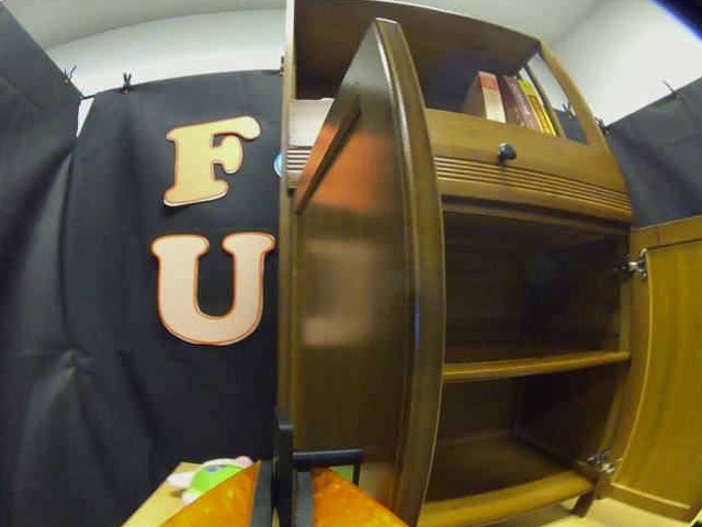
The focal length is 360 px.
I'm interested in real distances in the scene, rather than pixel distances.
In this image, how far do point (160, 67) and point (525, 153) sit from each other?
4.422 feet

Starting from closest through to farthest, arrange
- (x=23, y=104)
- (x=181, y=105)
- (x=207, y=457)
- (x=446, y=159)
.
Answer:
(x=446, y=159) < (x=23, y=104) < (x=207, y=457) < (x=181, y=105)

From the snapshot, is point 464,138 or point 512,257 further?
point 512,257

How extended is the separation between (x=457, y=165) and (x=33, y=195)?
91.8cm

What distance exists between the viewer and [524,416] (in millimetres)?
740

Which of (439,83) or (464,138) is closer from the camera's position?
(464,138)

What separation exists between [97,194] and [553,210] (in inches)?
43.24

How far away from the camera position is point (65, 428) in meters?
0.542

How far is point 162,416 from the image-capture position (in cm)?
81.5

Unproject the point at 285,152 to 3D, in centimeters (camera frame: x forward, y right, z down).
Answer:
(40.7, -7.4, -15.7)

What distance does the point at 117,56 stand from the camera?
107.5 cm

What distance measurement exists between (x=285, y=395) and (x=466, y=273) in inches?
23.05

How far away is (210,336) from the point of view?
0.840 m

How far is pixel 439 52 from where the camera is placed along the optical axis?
73.2cm

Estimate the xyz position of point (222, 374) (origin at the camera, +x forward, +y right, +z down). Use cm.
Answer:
(84.8, -34.0, 33.8)

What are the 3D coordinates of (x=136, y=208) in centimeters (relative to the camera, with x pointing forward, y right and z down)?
(87.1, -60.8, -20.2)

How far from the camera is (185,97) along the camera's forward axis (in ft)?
3.209

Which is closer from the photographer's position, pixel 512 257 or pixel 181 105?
pixel 512 257

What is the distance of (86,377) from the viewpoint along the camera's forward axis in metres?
0.680

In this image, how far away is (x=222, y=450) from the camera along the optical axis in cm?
83.0

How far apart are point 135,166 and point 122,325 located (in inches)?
21.84

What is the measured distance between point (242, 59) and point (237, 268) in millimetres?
956

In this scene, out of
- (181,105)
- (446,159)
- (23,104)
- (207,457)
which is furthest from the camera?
(181,105)
